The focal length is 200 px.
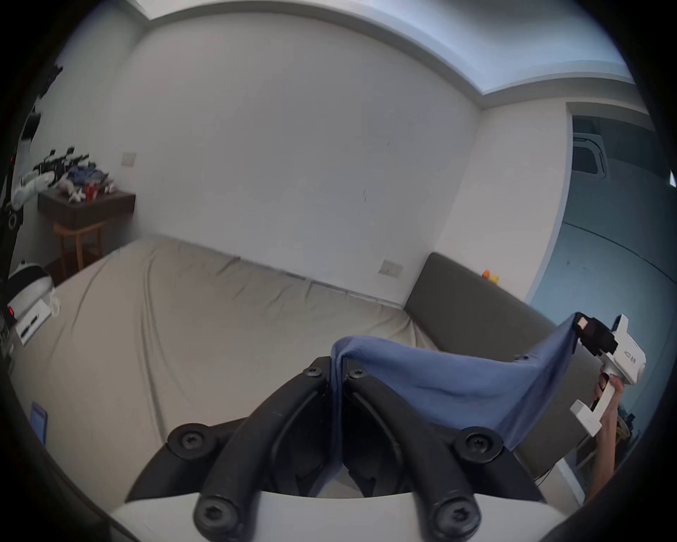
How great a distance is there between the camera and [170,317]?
0.55 m

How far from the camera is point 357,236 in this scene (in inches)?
51.41

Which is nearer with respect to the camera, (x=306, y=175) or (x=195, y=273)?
(x=195, y=273)

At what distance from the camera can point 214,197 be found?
1.04 m

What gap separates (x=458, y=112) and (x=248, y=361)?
201.7 cm

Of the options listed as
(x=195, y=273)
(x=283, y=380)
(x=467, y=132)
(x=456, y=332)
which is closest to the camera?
(x=283, y=380)

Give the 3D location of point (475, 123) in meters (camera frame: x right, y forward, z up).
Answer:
(1.121, 1.087, 1.220)

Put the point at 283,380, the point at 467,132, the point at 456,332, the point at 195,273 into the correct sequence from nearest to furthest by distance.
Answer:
the point at 283,380 → the point at 195,273 → the point at 456,332 → the point at 467,132

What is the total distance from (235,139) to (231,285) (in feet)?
2.86

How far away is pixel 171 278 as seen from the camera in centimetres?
72.3

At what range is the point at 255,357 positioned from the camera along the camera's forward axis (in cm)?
59.3

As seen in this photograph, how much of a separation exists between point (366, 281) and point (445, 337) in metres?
0.67

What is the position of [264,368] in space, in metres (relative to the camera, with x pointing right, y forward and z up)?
(-0.239, 0.569, -0.310)

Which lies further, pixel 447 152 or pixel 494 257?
pixel 447 152

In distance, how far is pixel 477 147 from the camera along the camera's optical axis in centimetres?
112.4

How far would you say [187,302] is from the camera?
660 mm

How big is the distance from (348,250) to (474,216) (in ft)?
2.97

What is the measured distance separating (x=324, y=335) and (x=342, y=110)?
1.28m

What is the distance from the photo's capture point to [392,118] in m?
1.03

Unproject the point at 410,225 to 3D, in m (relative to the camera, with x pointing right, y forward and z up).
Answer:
(0.509, 1.341, 0.331)

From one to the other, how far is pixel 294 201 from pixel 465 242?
1.14m

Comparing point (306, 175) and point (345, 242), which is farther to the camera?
point (345, 242)

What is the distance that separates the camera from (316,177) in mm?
1121
